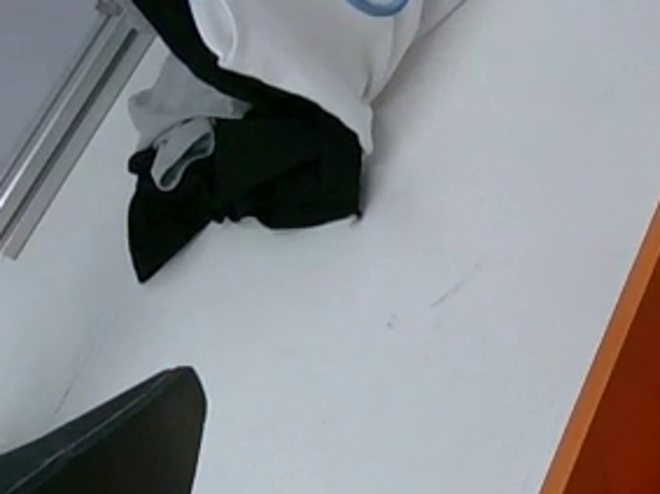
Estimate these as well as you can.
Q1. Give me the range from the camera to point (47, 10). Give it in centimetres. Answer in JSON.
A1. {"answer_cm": 91.2}

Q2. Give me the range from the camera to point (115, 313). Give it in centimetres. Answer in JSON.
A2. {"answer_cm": 73.5}

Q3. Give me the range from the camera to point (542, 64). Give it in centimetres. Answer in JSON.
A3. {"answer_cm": 60.1}

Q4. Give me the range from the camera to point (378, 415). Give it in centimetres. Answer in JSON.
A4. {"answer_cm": 54.7}

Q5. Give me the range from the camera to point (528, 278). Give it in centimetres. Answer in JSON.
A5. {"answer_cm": 53.0}

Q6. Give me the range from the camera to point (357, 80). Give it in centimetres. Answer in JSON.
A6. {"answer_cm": 61.2}

